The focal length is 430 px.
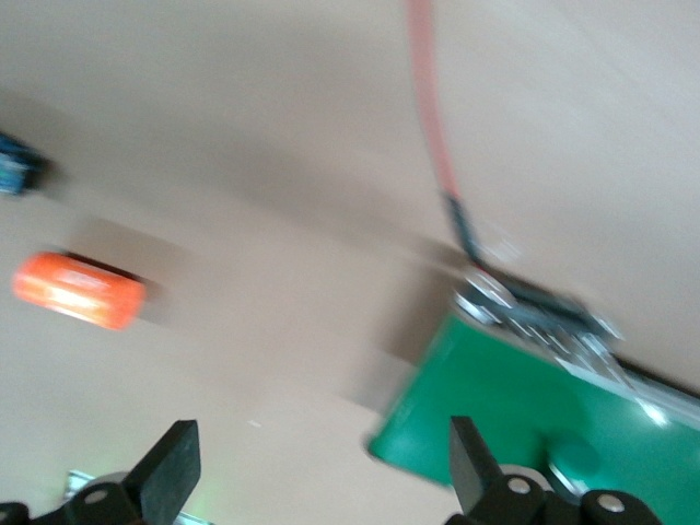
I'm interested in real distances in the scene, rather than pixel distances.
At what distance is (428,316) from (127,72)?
0.294m

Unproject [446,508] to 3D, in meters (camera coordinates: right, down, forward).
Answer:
(0.105, 0.270, 0.471)

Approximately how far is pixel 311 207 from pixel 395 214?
0.065 m

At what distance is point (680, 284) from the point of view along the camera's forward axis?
0.316 m

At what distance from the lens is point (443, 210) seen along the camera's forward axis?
315 mm

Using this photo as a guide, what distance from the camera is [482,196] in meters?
0.306

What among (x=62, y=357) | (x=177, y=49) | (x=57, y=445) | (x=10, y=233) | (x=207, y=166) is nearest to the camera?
(x=177, y=49)

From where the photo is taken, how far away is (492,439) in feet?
1.040

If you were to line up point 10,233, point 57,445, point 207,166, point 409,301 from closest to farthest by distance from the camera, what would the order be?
1. point 207,166
2. point 409,301
3. point 10,233
4. point 57,445

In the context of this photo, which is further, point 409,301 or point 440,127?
point 409,301

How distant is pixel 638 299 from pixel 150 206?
0.395 meters

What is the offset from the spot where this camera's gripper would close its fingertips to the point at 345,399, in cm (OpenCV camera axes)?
(0.2, 6.8, 25.2)

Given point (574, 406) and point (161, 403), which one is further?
point (161, 403)

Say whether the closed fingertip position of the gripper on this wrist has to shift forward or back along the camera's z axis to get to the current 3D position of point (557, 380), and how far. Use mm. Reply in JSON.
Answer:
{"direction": "forward", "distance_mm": 122}

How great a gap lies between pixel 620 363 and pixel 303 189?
0.982 ft

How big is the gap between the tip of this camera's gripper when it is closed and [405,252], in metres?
0.193

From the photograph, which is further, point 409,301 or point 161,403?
point 161,403

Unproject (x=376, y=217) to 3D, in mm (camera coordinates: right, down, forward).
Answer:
(18, -38, 324)

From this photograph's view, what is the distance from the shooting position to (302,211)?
33.1 centimetres

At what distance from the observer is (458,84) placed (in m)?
0.274

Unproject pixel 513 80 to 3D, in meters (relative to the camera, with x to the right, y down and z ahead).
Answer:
(0.102, -0.119, 0.269)

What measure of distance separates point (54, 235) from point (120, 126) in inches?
5.22

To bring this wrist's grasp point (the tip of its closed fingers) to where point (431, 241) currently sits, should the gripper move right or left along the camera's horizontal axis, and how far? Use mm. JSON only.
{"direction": "right", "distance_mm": 70}

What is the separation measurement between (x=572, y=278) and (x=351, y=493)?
1.123 feet

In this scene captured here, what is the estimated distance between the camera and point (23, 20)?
0.293 m

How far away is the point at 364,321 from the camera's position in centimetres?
37.0

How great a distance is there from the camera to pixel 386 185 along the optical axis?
0.312 metres
